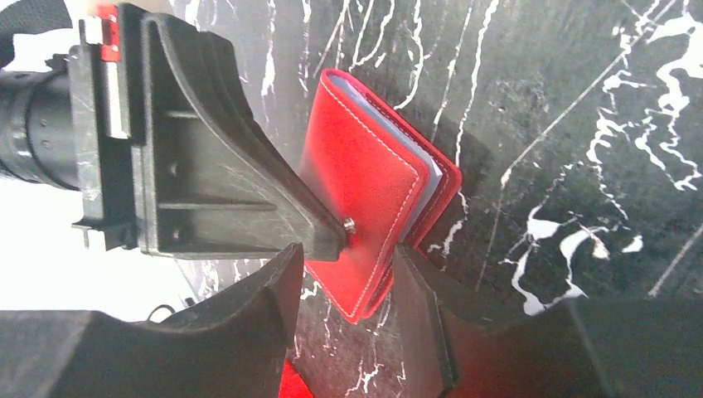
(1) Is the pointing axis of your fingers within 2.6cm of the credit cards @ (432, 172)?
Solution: no
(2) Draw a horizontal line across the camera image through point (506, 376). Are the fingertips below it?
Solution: no
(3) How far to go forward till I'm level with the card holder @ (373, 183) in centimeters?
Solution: about 1.8cm
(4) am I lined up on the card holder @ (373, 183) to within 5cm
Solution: yes
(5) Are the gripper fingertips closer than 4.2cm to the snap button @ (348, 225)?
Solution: yes
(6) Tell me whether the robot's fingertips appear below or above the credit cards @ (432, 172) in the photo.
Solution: below
